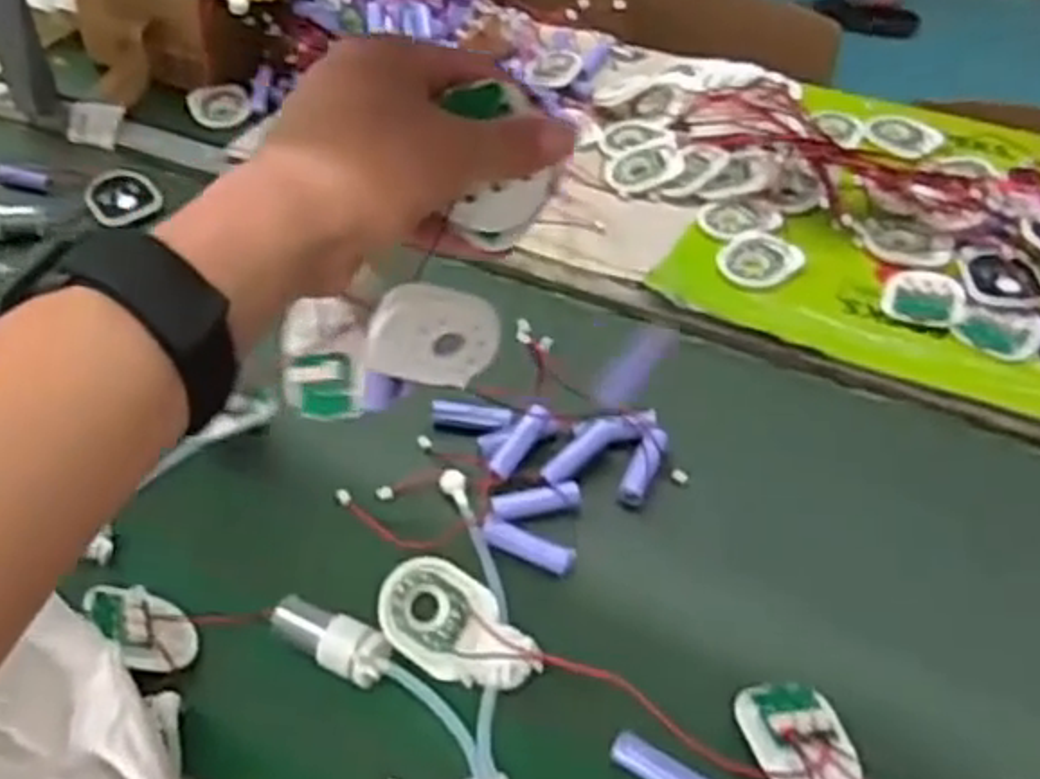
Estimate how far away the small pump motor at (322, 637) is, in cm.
55.2
